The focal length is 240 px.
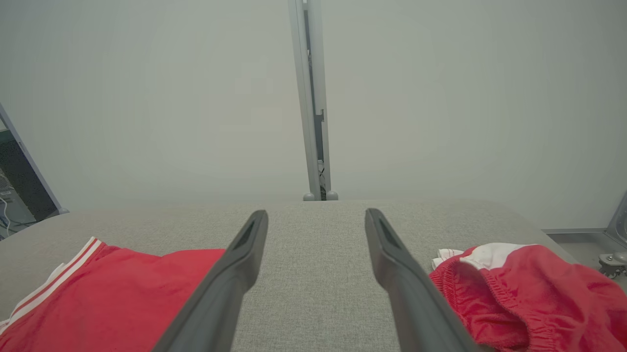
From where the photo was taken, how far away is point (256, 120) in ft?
2.34

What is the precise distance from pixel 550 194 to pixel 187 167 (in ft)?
3.82

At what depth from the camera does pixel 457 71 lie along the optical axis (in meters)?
0.61

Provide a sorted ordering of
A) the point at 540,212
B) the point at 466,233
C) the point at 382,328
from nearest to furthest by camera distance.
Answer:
the point at 382,328 → the point at 466,233 → the point at 540,212

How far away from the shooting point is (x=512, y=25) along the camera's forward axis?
1.820 feet

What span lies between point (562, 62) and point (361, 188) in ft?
2.00

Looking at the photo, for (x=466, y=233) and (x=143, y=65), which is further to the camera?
(x=143, y=65)

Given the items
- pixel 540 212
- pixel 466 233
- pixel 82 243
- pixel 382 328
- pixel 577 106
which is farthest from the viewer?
pixel 540 212

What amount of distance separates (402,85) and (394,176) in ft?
0.86

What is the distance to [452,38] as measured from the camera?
58.4 cm

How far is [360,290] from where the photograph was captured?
27.8 centimetres

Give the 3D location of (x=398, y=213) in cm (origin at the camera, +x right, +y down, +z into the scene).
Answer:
(15.5, 3.2, 42.6)

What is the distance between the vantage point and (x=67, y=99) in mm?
707

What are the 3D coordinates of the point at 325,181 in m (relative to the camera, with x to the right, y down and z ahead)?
(0.042, -0.048, 0.785)

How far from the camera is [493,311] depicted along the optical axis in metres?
0.22

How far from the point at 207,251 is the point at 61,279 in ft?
0.56

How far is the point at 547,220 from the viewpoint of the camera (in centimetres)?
76.2

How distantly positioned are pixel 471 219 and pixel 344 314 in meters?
0.28

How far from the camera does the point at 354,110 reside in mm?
683

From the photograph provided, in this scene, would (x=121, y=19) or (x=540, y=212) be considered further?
(x=540, y=212)

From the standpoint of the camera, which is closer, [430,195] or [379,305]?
[379,305]

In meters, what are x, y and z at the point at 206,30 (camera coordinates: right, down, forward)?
(-0.279, -0.438, 0.622)

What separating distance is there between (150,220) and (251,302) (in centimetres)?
34.0
